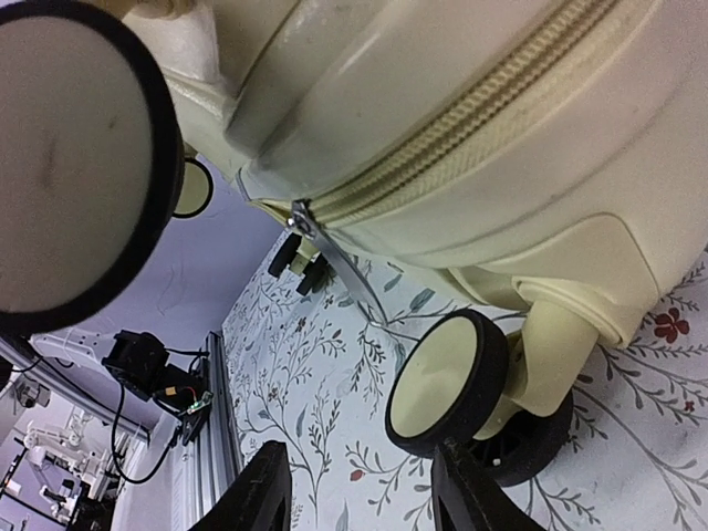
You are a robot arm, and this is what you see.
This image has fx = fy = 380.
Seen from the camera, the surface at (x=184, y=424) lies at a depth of 19.7 inches.
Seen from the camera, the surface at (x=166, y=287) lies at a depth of 27.8 inches.
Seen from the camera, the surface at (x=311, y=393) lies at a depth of 11.3 inches.
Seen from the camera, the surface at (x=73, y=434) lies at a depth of 39.0 inches.
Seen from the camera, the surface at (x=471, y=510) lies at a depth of 2.4 inches.
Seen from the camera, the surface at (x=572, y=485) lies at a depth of 4.1 inches.
